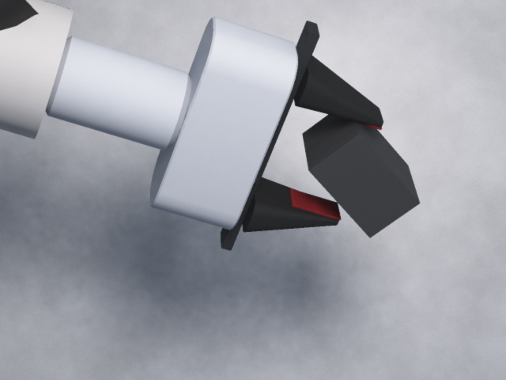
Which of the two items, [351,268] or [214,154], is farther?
[351,268]

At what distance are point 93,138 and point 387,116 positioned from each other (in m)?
0.211

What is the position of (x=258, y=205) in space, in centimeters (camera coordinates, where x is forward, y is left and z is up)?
(67.6, -0.3, -0.8)

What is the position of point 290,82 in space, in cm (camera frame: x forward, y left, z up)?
(63.8, -1.8, 5.2)

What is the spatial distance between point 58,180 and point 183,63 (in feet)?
0.401

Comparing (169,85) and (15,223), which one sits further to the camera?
(15,223)

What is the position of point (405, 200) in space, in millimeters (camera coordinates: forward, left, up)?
(673, -78, -5)

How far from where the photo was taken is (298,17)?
0.949m

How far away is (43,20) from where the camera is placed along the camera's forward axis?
0.626 m

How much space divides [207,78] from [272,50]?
0.036m

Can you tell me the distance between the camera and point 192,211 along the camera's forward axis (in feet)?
2.198

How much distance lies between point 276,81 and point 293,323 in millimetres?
333

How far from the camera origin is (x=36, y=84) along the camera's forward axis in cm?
62.0

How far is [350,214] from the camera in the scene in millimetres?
676

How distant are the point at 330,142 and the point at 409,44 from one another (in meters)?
0.300

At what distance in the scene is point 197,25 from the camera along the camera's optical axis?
3.112 ft

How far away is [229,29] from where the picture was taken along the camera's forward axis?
64.4 centimetres

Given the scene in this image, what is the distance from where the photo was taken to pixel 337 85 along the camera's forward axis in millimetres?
659

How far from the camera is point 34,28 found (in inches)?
24.49

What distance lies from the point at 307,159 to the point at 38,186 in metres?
0.325

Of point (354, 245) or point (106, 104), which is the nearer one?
point (106, 104)
